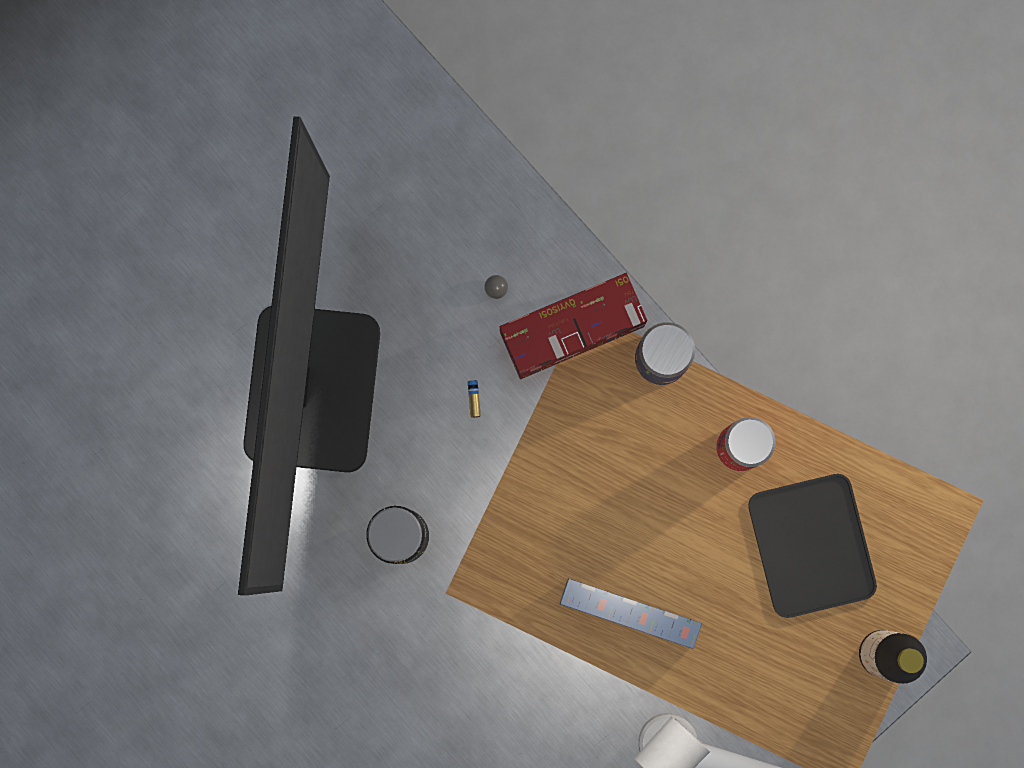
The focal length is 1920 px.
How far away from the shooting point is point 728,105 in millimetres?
3438

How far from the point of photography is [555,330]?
2.575 meters

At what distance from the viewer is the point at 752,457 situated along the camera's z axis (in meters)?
2.511

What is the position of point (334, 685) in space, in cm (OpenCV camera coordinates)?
(-24.1, 41.0, 260.9)

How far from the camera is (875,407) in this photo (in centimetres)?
338.6

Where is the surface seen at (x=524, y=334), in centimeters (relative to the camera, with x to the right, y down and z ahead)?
(1.7, -6.6, 257.5)

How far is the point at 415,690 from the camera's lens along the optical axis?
2.608 m

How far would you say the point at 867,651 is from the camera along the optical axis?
254.4 centimetres

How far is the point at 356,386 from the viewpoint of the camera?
8.651 feet

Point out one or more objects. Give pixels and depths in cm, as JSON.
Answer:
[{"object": "can", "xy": [664, 353], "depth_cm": 253.6}, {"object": "ball", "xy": [496, 286], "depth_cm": 262.5}]

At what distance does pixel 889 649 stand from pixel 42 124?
135.8cm

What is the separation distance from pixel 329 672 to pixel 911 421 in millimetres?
1269

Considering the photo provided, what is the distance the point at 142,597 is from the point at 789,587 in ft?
2.896

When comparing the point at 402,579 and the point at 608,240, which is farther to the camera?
the point at 608,240

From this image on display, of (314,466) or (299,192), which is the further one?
(314,466)

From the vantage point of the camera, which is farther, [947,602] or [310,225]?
[947,602]

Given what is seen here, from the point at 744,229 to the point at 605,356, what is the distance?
85.4 centimetres

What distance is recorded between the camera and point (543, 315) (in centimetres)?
257.7
